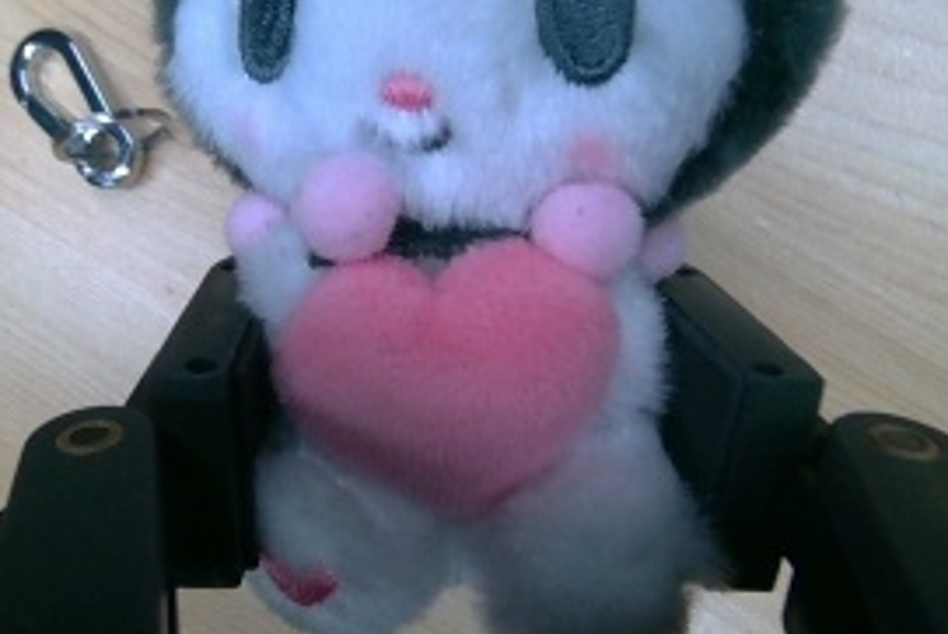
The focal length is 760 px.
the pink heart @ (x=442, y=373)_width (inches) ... 1.1
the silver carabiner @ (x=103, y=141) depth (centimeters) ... 19.8
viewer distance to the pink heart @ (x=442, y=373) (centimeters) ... 7.4
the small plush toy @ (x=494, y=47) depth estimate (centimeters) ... 7.0
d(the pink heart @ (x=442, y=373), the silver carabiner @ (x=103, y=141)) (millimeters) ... 155
